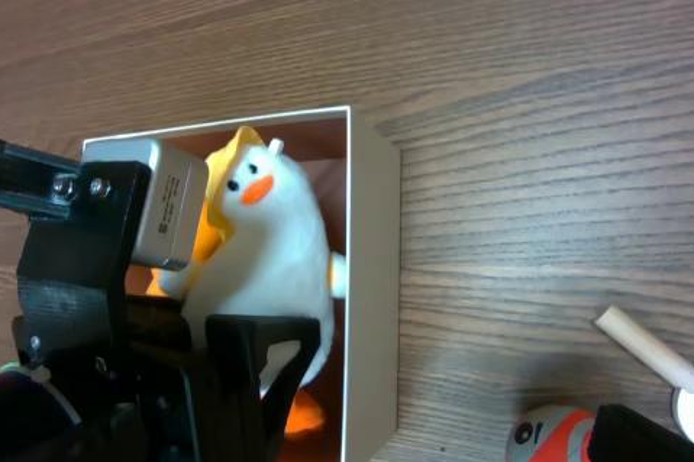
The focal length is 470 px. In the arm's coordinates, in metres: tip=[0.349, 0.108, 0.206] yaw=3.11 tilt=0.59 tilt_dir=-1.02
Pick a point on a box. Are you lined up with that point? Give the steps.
Box: at (374, 288)
Spot straight below the gripper: (479, 332)
Gap right in the image ≈ -0.053 m
Gap up in the image ≈ 0.026 m
Image right, in the arm's axes = (cos(yaw), sin(yaw)) = (cos(3.11), sin(3.11)) = (-1.000, 0.032)
Image up, in the arm's axes = (-sin(yaw), cos(yaw)) = (-0.032, -1.000)
Move = gap right × image right + gap up × image up = -0.053 × (-1.000, 0.032) + 0.026 × (-0.032, -1.000) = (0.052, -0.028) m
Target = tip + move = (0.349, 0.108) + (0.052, -0.028) = (0.401, 0.080) m
Distance to move = √(0.052² + (-0.028)²) = 0.059 m
Lined up (within 0.02 m)? 0.059 ≥ 0.02, so no
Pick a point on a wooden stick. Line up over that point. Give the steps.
Wooden stick: at (641, 348)
Spot straight below the gripper: (479, 332)
Gap right in the image ≈ 0.086 m
Gap up in the image ≈ -0.003 m
Image right, in the arm's axes = (cos(yaw), sin(yaw)) = (cos(3.11), sin(3.11)) = (-1.000, 0.032)
Image up, in the arm's axes = (-sin(yaw), cos(yaw)) = (-0.032, -1.000)
Move = gap right × image right + gap up × image up = 0.086 × (-1.000, 0.032) + (-0.003) × (-0.032, -1.000) = (-0.086, 0.006) m
Target = tip + move = (0.349, 0.108) + (-0.086, 0.006) = (0.263, 0.114) m
Distance to move = √((-0.086)² + 0.006²) = 0.086 m
Lined up already (within 0.02 m)? 0.086 ≥ 0.02, so no
